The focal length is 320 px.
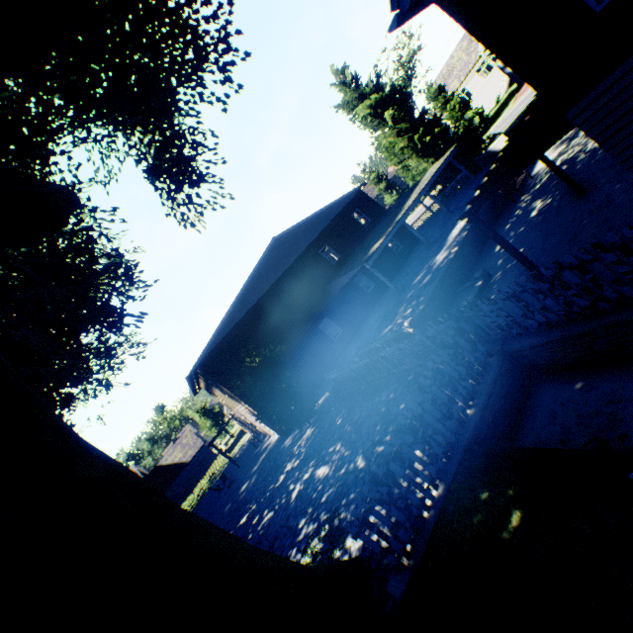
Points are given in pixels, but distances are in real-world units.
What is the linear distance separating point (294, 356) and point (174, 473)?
161 feet

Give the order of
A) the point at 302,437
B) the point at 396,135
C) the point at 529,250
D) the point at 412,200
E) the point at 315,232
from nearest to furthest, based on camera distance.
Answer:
the point at 529,250, the point at 302,437, the point at 412,200, the point at 315,232, the point at 396,135

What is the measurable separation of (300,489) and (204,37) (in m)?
16.2

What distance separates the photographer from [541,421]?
6137 millimetres

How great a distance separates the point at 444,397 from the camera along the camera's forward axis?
20.7 feet

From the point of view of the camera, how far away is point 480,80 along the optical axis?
1865 inches

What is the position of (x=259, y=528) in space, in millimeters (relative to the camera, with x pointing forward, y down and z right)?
(12359, 8285, -2221)

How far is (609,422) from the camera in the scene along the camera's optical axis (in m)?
5.05

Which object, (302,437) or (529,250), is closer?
(529,250)

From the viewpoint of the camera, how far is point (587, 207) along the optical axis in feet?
33.0

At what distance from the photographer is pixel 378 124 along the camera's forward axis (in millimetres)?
27859

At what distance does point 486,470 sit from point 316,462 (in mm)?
8048

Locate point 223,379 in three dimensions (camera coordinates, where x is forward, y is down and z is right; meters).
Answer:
(19.39, 3.85, -5.73)

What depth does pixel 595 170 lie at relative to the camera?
37.1 feet

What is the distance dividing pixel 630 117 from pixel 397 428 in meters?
6.46

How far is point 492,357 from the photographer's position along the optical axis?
699 cm

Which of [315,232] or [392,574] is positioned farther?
[315,232]

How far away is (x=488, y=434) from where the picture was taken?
244 inches

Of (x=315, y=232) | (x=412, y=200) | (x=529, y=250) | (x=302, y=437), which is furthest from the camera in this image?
(x=315, y=232)

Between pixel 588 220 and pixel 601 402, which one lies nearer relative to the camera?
pixel 601 402

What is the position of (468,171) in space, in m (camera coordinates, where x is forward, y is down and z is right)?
(26.28, -12.03, 12.61)

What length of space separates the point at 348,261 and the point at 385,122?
13985mm

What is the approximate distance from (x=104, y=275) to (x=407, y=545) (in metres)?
9.93
